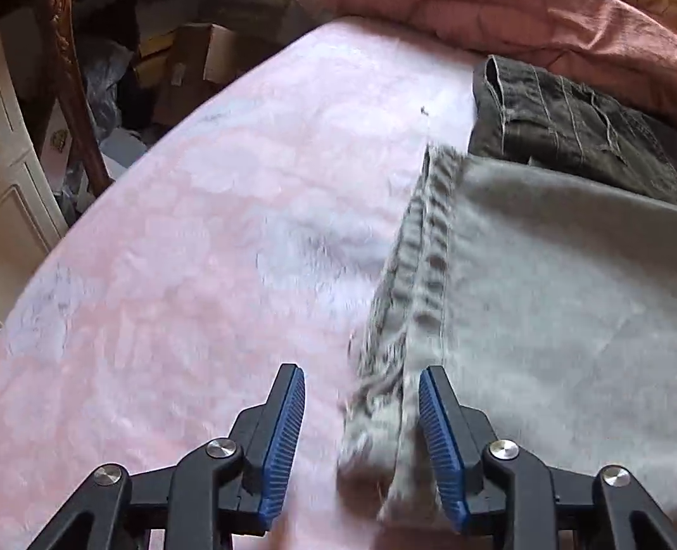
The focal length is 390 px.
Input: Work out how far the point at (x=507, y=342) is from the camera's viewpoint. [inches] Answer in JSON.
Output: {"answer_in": 6.3}
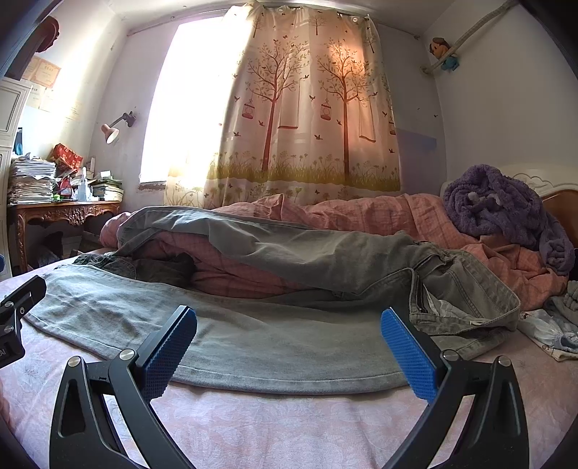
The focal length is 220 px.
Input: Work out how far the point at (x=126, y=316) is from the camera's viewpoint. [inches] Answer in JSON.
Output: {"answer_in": 9.5}
